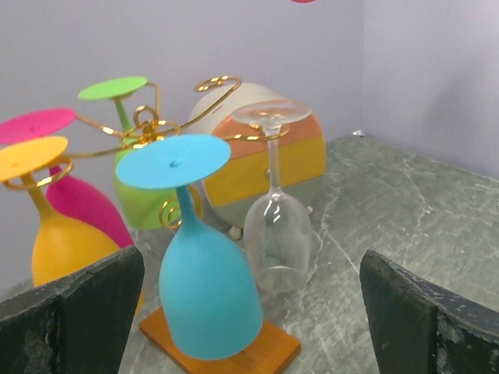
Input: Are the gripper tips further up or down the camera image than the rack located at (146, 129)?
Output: down
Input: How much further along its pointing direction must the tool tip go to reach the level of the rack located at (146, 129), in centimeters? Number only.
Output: 19.1
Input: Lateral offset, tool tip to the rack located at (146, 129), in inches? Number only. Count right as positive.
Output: -4.1
